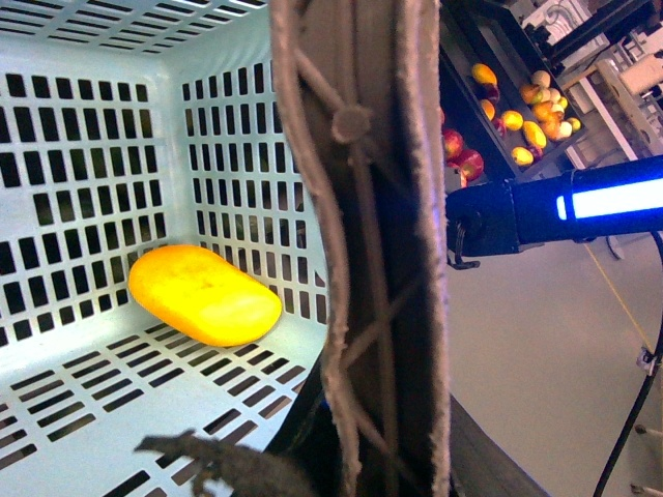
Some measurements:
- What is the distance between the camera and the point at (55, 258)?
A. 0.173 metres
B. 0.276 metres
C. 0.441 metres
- B.
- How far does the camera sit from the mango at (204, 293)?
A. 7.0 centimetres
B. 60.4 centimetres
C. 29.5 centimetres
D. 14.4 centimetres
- C.
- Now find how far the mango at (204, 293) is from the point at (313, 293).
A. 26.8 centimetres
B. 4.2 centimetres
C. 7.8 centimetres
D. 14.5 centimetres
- C.
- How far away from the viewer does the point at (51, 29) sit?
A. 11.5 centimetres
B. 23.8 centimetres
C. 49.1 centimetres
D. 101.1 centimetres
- B.
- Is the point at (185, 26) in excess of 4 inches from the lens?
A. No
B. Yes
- B.
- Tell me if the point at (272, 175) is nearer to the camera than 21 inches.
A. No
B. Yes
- B.
